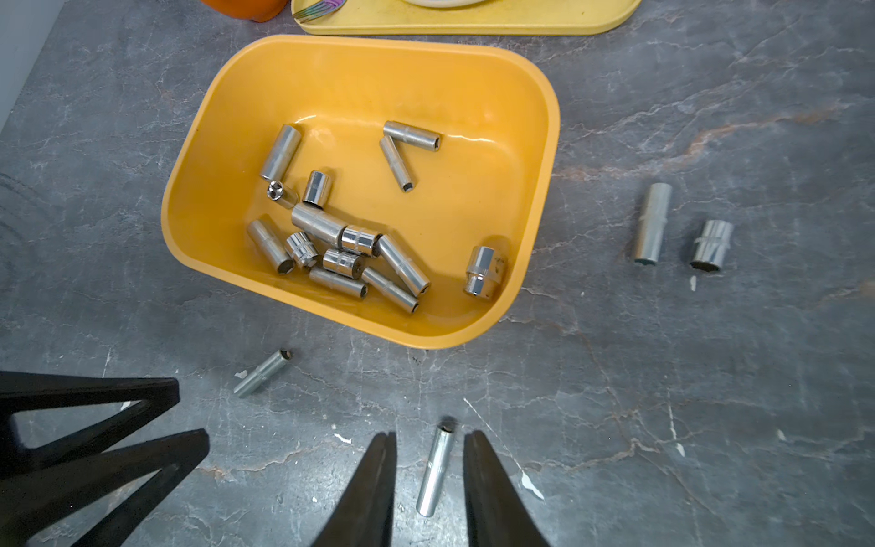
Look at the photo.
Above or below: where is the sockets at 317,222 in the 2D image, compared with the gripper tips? above
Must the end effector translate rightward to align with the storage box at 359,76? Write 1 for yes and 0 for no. 0
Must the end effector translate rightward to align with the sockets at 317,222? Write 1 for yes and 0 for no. 0
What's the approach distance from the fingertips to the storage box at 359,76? approx. 19.6 cm
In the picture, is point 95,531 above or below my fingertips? below
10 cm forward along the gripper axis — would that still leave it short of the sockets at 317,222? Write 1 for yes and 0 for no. 1
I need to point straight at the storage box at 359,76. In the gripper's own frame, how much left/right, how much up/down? left 5.2 cm / up 10.8 cm
